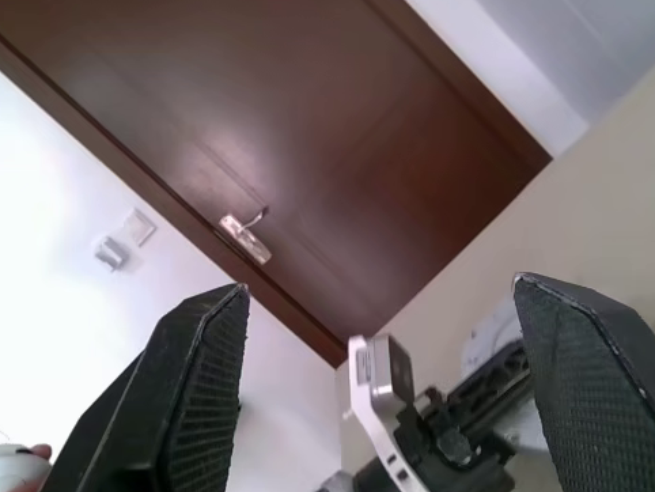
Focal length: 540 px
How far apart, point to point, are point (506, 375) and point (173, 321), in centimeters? 22.9 cm
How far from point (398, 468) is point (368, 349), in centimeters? 6.9 cm
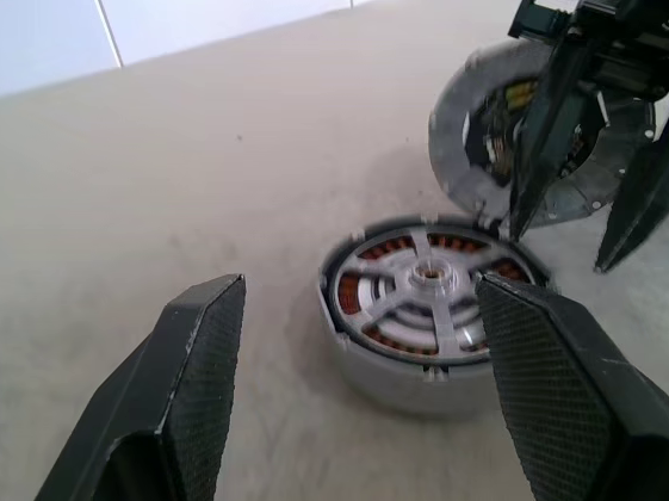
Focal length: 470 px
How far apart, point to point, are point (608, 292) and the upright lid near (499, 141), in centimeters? 8.6 cm
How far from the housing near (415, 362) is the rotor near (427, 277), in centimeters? 4.3 cm
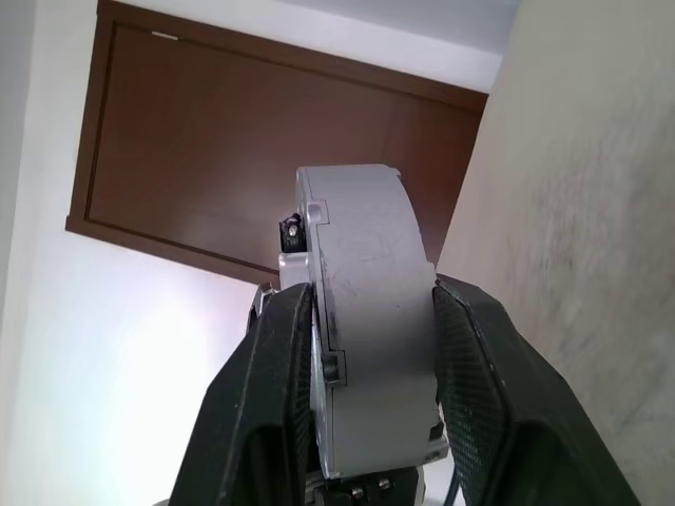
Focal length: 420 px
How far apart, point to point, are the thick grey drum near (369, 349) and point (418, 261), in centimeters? 2.3 cm
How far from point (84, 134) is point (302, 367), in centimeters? 140.3 cm
